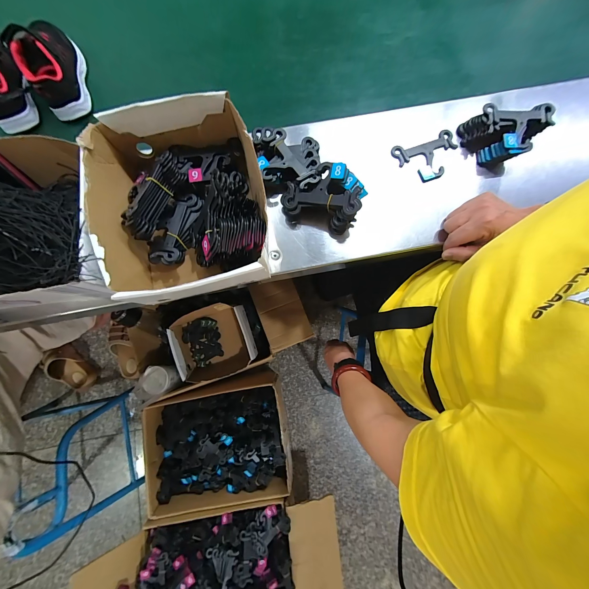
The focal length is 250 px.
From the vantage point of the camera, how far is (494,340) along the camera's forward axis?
180 millimetres

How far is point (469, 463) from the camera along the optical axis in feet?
0.50

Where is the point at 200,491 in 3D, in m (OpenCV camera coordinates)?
(-0.303, 0.636, 0.807)

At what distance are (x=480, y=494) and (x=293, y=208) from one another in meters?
0.34

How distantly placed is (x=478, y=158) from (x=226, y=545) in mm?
1067

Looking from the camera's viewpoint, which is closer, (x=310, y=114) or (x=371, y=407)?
(x=371, y=407)

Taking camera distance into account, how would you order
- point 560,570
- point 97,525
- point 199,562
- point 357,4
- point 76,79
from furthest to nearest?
point 97,525
point 199,562
point 357,4
point 76,79
point 560,570

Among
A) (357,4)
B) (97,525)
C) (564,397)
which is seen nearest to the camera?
(564,397)

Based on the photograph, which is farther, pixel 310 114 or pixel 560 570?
pixel 310 114

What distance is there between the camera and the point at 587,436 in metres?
0.11

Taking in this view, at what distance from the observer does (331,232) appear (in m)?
0.37

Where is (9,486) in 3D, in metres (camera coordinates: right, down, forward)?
(-0.531, 0.358, 0.463)

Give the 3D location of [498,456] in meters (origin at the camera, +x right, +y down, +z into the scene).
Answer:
(0.117, 0.093, 0.143)

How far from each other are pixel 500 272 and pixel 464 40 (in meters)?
0.57

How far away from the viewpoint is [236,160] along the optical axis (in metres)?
0.37

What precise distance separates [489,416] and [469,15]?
748 millimetres

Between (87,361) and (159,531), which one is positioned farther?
(87,361)

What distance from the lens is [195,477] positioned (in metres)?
0.80

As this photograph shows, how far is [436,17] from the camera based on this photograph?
487 millimetres

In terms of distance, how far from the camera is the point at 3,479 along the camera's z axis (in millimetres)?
453

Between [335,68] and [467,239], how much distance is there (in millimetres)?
390

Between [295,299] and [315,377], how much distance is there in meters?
0.37

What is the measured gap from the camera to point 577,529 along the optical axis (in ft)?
0.34
